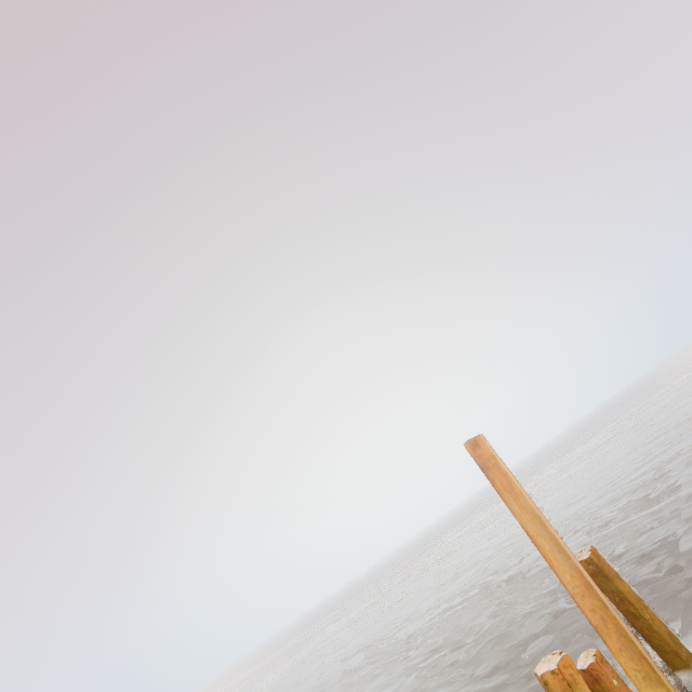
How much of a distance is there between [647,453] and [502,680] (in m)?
28.6

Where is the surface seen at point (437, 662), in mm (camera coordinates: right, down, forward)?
(4799, 16610, 18172)

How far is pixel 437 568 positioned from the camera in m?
51.9

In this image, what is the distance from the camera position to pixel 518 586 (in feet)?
68.3

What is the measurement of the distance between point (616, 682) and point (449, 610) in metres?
26.7

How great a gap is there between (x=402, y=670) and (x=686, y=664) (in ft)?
63.7

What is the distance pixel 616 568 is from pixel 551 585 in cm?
408

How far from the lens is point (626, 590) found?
7023 mm

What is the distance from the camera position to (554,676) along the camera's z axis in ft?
12.2

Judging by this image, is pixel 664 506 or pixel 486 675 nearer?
pixel 486 675

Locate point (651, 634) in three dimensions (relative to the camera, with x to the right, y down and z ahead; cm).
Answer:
(596, 562, 675)

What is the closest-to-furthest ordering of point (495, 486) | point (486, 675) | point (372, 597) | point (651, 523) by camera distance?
point (495, 486)
point (486, 675)
point (651, 523)
point (372, 597)

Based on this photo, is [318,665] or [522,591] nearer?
[522,591]

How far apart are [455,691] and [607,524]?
527 inches

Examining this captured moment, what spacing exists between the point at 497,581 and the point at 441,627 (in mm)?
5125

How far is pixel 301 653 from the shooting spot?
65.8 metres

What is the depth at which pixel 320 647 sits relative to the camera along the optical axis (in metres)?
55.7

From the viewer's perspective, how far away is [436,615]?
27.0m

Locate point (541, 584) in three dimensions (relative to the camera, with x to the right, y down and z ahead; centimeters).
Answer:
(1058, 1293, 1877)

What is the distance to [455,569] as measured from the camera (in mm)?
40625

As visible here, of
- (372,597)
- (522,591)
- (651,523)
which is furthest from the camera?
(372,597)

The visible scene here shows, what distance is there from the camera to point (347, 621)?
6519 centimetres

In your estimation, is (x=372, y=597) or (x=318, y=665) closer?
(x=318, y=665)
